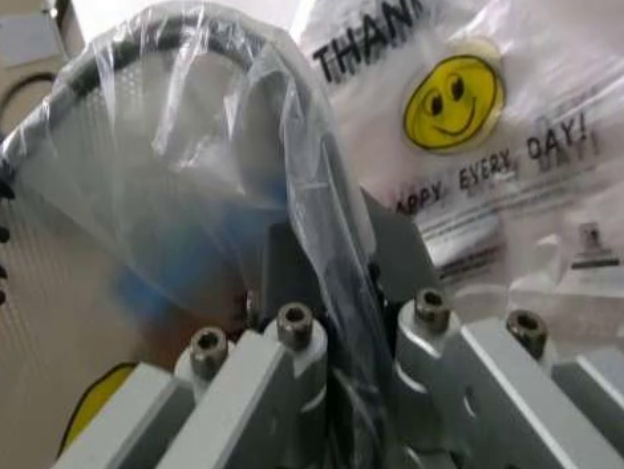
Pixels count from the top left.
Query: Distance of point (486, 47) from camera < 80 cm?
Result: yes
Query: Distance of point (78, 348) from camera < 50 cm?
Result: yes
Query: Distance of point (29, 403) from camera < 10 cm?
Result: no
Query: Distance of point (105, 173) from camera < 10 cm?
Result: no
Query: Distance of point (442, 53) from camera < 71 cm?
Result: yes
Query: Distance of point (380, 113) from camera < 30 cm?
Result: no
